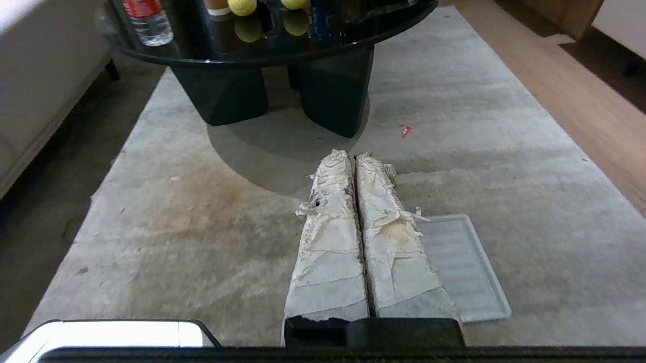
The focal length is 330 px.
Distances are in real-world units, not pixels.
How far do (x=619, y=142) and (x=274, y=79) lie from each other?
1.24 m

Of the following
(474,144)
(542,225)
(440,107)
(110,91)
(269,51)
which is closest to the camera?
(269,51)

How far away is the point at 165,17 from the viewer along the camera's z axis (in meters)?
0.68

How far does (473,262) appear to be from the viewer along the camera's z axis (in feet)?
2.52

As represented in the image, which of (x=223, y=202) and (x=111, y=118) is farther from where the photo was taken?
(x=111, y=118)

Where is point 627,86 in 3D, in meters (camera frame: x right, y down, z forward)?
(1.145, -0.366, 1.211)

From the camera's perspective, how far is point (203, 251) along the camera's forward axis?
83.7 cm

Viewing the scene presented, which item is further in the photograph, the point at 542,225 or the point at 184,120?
the point at 184,120

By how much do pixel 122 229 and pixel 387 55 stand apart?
124.4 cm

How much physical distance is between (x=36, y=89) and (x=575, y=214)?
155.0 cm

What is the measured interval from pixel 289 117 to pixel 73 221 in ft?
2.44

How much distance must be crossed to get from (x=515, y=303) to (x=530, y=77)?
1.01m

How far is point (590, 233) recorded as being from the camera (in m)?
0.80

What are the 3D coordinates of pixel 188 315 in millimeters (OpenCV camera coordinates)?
(-303, 296, 729)

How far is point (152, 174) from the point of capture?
1.04 meters

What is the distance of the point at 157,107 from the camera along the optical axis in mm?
1310

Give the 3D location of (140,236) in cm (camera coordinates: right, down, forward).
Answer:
(-50.2, 14.4, 88.6)

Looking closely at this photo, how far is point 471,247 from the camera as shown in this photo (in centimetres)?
79.4

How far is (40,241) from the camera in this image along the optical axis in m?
0.90

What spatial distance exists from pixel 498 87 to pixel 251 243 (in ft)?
3.60

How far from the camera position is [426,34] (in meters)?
1.59

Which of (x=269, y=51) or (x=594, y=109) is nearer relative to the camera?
(x=269, y=51)

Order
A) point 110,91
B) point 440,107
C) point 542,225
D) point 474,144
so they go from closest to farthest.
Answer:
1. point 542,225
2. point 474,144
3. point 440,107
4. point 110,91
